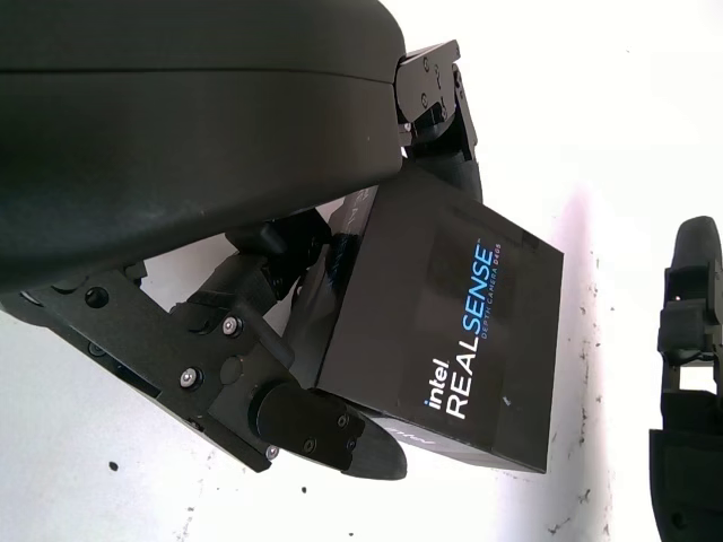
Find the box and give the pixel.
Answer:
(452,338)

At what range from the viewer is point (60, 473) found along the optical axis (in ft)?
0.487

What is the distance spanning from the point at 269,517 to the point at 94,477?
0.217ft

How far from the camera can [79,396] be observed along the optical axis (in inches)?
6.13

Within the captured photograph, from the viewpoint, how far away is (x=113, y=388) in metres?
0.161

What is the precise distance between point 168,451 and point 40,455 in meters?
0.040

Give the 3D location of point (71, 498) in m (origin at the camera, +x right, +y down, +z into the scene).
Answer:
(-0.098, 0.078, 0.148)

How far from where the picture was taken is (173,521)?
0.160m

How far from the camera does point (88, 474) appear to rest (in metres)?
0.152

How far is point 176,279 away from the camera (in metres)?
0.173

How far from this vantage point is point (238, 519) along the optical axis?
0.170 m

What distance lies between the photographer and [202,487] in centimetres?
16.7

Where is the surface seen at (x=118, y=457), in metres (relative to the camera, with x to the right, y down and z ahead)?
(-0.087, 0.068, 0.157)

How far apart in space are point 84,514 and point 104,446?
0.021m
